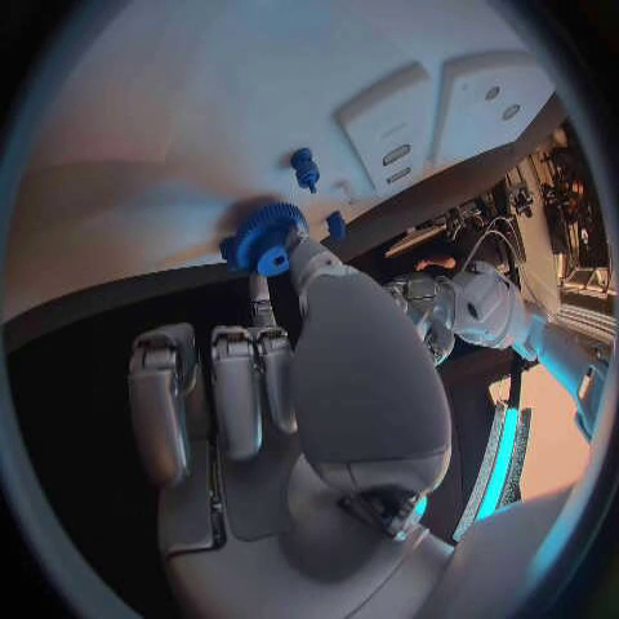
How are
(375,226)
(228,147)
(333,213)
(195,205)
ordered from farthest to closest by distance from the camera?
(375,226) → (333,213) → (195,205) → (228,147)

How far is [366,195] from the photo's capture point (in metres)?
0.17

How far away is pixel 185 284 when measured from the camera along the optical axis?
19.4 cm

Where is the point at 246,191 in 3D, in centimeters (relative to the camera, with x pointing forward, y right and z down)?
(9.8, -3.7, -6.1)

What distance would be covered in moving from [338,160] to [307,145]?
0.103 ft

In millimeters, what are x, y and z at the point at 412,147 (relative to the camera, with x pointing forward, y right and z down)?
(93, 81, -98)

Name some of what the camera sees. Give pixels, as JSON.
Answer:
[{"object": "gear", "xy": [267, 237]}]

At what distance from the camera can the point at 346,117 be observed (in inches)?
2.58

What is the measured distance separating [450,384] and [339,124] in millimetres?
2853

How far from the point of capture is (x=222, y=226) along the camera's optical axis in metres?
0.12

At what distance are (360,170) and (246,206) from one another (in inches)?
3.74

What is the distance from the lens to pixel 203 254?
14.4 centimetres

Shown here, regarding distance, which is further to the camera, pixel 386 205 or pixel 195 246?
pixel 386 205

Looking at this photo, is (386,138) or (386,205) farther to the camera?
(386,205)

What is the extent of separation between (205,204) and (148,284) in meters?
0.12

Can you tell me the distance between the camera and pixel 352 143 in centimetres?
8.3

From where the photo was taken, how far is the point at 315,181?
0.297 feet

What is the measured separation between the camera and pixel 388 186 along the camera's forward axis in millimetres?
147
